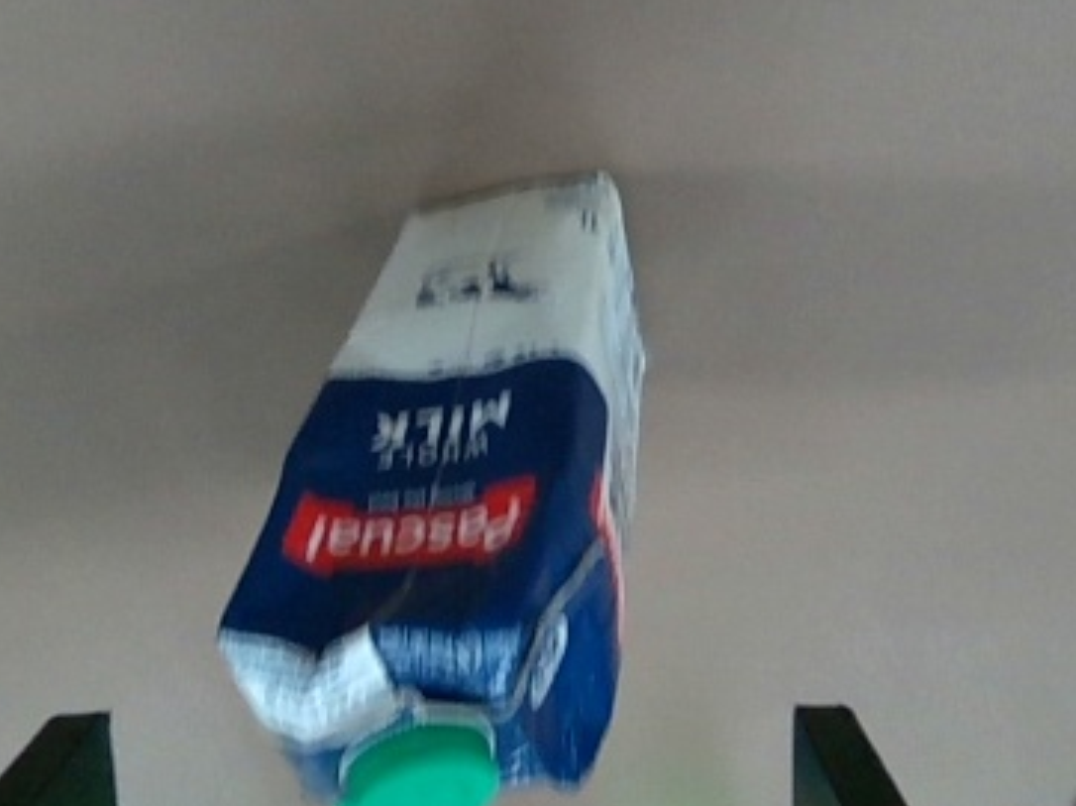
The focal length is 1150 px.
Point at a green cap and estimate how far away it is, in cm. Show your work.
Position in the image: (420, 780)
Endpoints: (344, 793), (497, 769)
Apparent size = √((497 - 344)² + (793 - 769)²) = 155 px
Actual size ≈ 3.1 cm
Distance from the camera = focal length × actual size / apparent size = 1150 × 3.1 / 155 = 23.0 cm
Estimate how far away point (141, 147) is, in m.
0.390
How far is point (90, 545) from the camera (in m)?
0.486
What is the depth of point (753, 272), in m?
0.396
